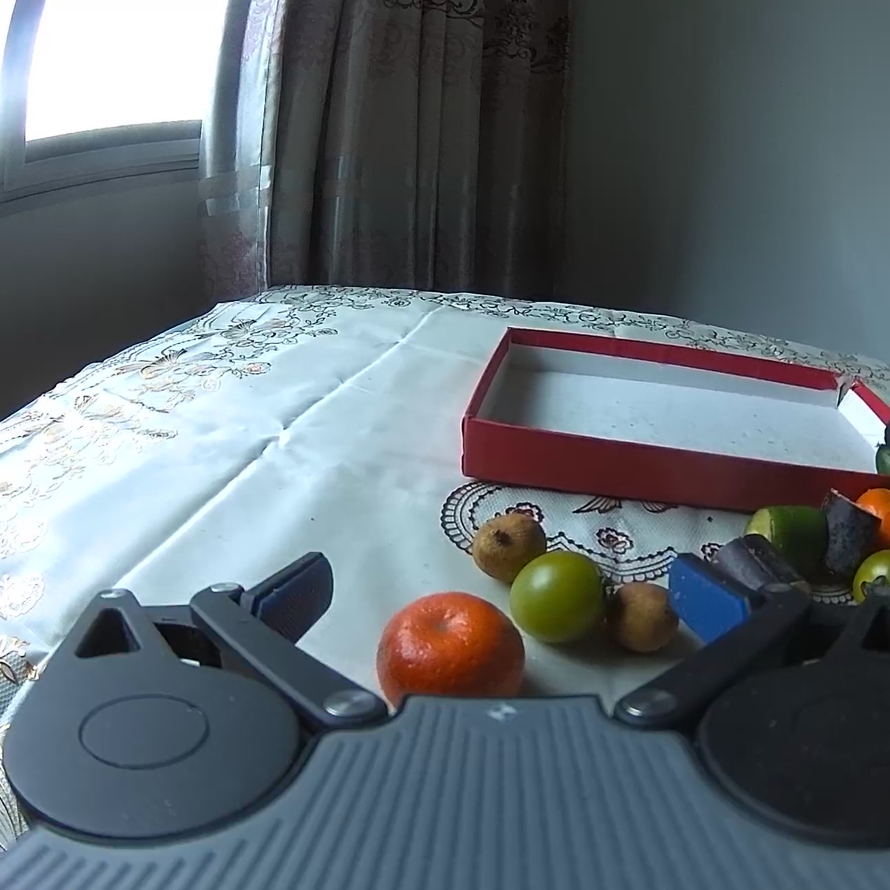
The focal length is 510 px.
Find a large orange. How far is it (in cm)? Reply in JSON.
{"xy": [449, 644], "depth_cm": 13.3}
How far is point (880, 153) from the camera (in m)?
0.756
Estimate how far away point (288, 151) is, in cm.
63.7
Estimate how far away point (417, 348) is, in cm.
45.0
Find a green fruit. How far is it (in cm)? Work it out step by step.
Position in the image: (556, 598)
Opposite edges: (510, 597), (603, 597)
Size in the image = 603 - 510 = 93 px
Actual size ≈ 3.2 cm
Depth = focal length × actual size / size in the image = 510 × 3.2 / 93 = 17.5 cm
